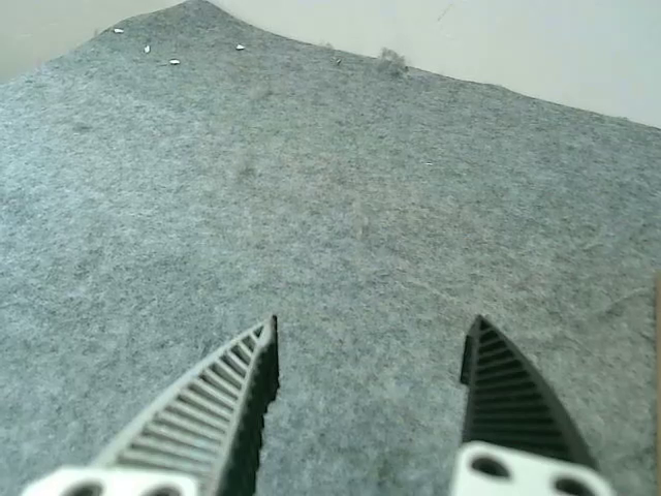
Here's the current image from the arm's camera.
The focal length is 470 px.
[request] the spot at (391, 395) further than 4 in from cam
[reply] yes
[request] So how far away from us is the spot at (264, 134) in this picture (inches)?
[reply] ~12.4 in
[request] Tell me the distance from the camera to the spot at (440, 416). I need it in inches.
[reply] ~7.8 in
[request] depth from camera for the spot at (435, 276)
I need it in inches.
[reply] ~9.6 in
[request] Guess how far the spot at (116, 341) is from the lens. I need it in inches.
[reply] ~8.5 in
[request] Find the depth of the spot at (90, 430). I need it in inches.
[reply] ~7.5 in
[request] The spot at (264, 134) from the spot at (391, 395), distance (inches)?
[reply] ~7.6 in
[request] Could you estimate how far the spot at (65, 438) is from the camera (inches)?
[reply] ~7.5 in
